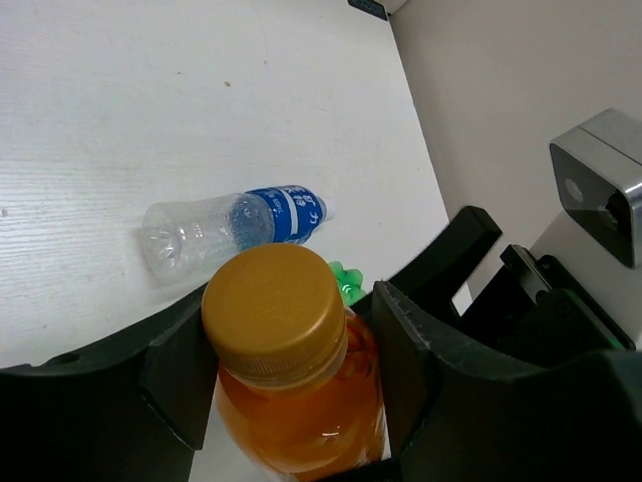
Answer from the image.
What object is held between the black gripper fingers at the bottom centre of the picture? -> It is a bottle with an orange cap and orange contents.
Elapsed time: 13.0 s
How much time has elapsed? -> 13.0 seconds
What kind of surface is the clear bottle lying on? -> A flat white surface
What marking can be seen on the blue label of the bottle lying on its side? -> It has white lettering and a white band.
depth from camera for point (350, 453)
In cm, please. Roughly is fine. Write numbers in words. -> fourteen centimetres
